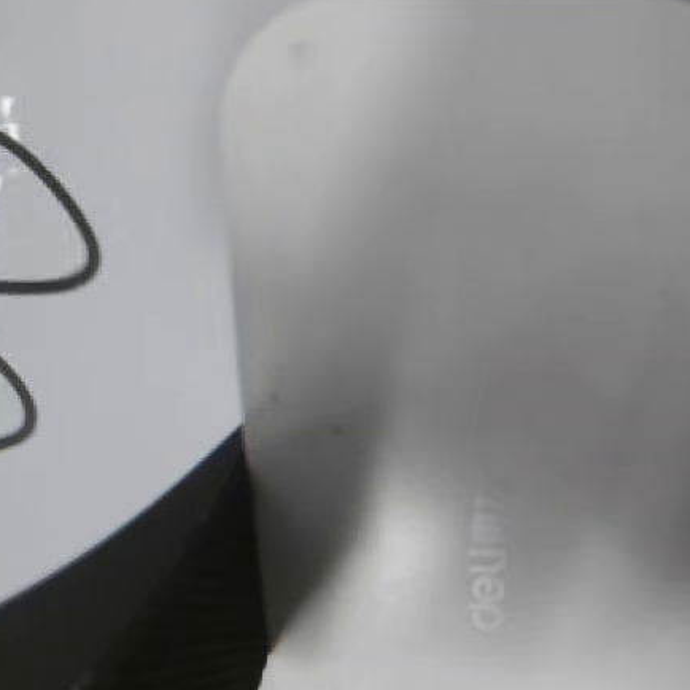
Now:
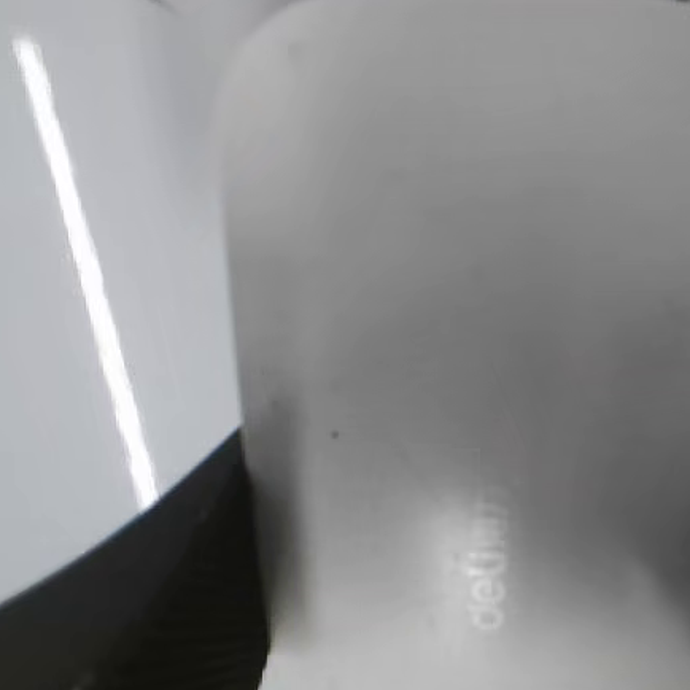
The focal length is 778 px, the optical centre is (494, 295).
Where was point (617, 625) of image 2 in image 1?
out of view
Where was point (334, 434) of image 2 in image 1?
moved
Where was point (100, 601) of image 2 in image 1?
on the gripper
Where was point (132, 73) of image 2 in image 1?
out of view
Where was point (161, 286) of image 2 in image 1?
out of view
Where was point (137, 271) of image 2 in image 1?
out of view
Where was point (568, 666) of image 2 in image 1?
out of view
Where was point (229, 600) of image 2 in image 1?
on the gripper
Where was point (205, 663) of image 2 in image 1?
on the gripper
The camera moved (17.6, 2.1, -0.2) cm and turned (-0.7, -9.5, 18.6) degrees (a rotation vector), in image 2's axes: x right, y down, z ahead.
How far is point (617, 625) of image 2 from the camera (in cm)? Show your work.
Match in image 1: out of view, so can't triangulate
Estimated depth ≈ 10.5 cm
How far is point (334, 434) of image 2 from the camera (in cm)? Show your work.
Match in image 1: it moved, so can't triangulate
Estimated depth ≈ 9.9 cm
